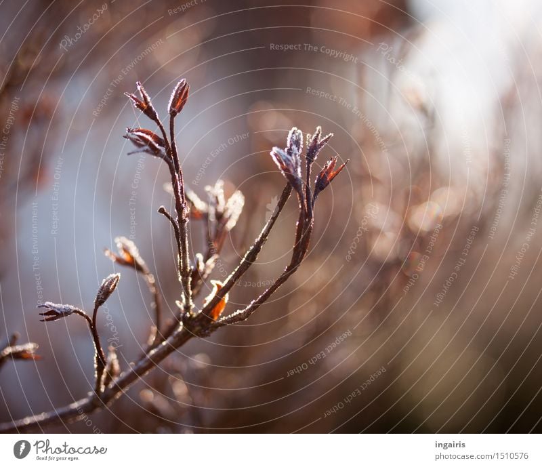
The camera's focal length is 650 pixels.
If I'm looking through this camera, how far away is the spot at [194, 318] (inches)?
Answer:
Approximately 6.3 in.
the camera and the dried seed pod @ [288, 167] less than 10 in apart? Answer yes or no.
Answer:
yes
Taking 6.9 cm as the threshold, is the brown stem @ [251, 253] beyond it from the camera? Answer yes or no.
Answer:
yes
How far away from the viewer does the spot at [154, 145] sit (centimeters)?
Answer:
It's 15.7 cm away.
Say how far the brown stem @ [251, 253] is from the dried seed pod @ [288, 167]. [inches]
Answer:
I'd say 0.9 in.
